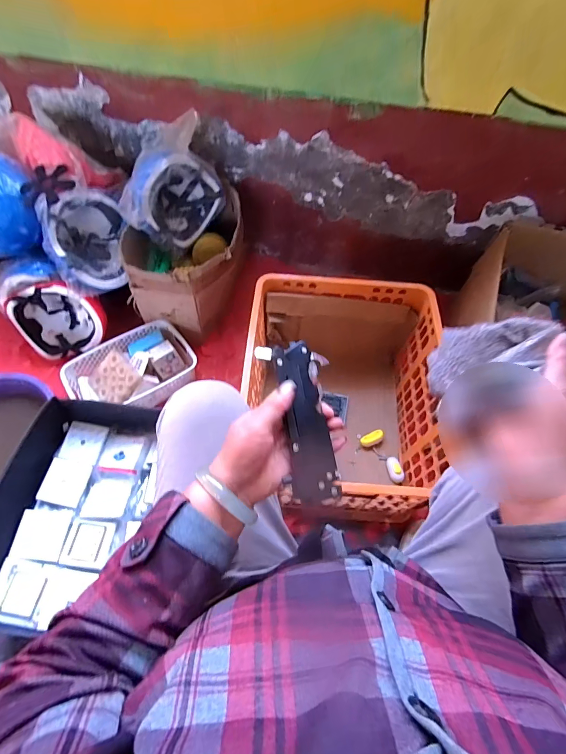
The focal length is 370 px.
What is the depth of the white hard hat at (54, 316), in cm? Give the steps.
Edge pixels: (32, 285), (85, 352)
Actual size ~ 23.7 cm
Size in the image = sqrt((85 - 32)**2 + (352 - 285)**2) = 85 px
Distance = focal length * actual size / size in the image = 370 * 23.7 / 85 = 103.2 cm
